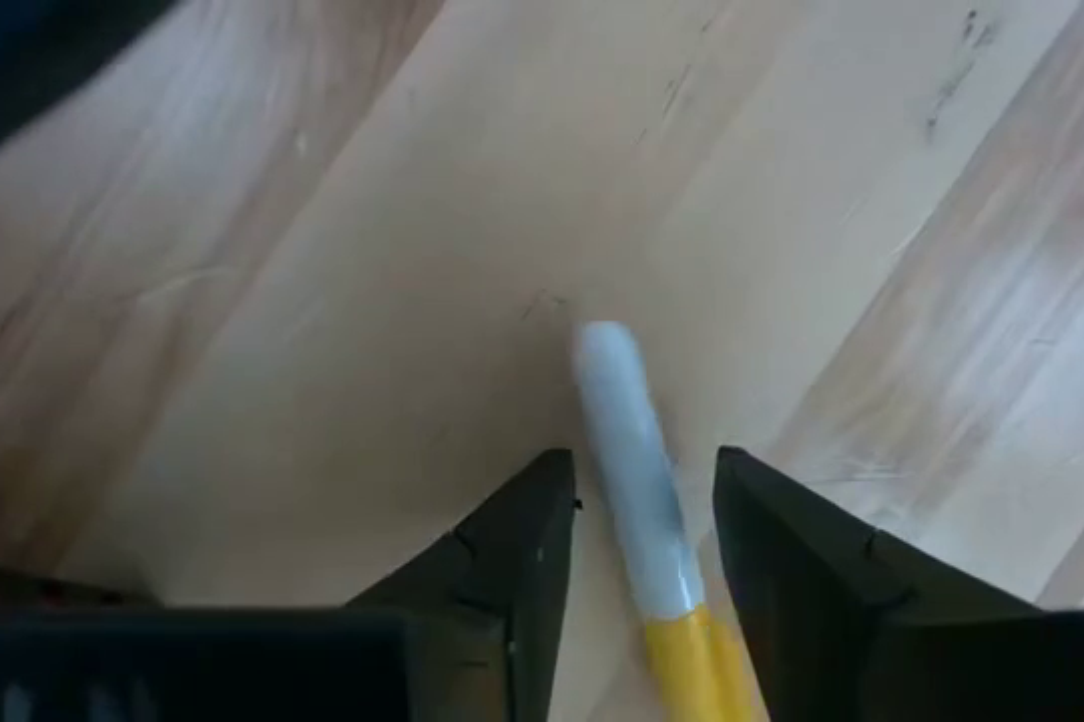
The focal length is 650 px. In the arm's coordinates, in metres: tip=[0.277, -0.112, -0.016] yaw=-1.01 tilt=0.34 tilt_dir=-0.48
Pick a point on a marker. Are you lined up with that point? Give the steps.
Marker: pixel (633, 482)
Where the gripper would land: (646, 480)
Offset right in the image ≈ -0.005 m
Offset up in the image ≈ 0.002 m
Image right, in the arm's axes = (cos(yaw), sin(yaw)) = (cos(-1.01), sin(-1.01)) = (0.532, -0.847)
Image up, in the arm's axes = (-sin(yaw), cos(yaw)) = (0.847, 0.532)
Move = offset right × image right + offset up × image up = -0.005 × (0.532, -0.847) + 0.002 × (0.847, 0.532) = (-0.001, 0.005) m
Goal = tip + move = (0.277, -0.112) + (-0.001, 0.005) = (0.276, -0.107) m
Distance to move = √((-0.001)² + 0.005²) = 0.005 m
Lined up (within 0.02 m)? 0.005 < 0.02, so yes
